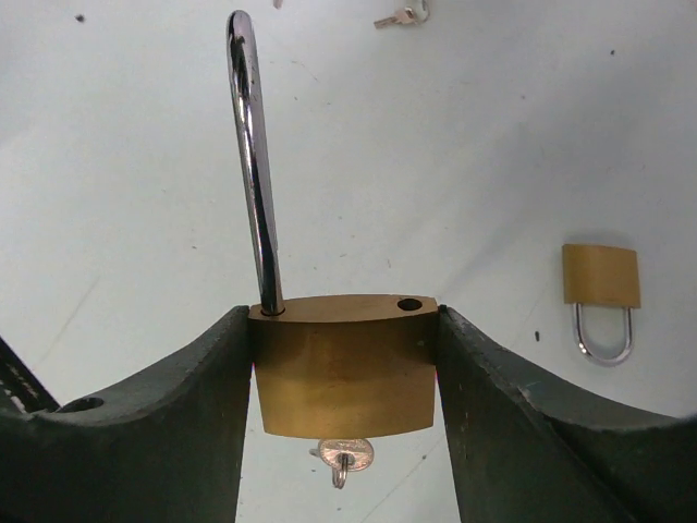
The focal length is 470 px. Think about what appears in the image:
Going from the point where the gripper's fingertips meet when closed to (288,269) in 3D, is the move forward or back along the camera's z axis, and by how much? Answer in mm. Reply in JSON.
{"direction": "forward", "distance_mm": 212}

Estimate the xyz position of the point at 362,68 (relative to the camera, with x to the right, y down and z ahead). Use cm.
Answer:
(1.2, -17.1, 41.4)

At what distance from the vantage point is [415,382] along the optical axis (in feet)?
0.457

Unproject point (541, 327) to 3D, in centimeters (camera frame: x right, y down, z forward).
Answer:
(16.0, 5.4, 38.5)

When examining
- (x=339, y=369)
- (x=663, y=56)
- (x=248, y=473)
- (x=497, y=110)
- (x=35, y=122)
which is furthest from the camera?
(x=663, y=56)

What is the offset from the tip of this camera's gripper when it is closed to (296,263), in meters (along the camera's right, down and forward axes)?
(-0.039, -0.016, 0.215)

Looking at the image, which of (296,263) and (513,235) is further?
(513,235)

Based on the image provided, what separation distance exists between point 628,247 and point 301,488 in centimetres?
34.5

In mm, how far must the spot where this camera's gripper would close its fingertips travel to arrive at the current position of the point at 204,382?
66

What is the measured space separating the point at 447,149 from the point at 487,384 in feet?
1.139

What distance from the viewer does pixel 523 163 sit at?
1.375ft

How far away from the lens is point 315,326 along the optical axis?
0.433 feet

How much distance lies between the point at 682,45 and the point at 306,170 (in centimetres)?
42.6

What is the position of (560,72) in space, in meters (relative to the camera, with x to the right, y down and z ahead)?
(0.205, -0.183, 0.451)

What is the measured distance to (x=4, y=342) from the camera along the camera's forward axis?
1.043 ft

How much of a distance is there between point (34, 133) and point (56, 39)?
8.3 cm

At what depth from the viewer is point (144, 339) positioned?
33.3 cm

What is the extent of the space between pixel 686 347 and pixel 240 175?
408 millimetres

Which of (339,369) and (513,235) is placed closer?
(339,369)

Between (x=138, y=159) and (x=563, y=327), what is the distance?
368mm

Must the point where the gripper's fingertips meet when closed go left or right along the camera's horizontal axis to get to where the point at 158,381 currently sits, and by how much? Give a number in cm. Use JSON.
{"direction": "left", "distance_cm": 3.5}

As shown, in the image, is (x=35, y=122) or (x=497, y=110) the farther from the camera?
(x=497, y=110)

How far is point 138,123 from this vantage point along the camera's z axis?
0.369 meters

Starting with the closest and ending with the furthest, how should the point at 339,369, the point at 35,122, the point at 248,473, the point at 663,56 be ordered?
the point at 339,369
the point at 248,473
the point at 35,122
the point at 663,56

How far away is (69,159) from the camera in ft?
1.159

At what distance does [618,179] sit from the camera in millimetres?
433

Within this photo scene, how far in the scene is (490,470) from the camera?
0.088 meters
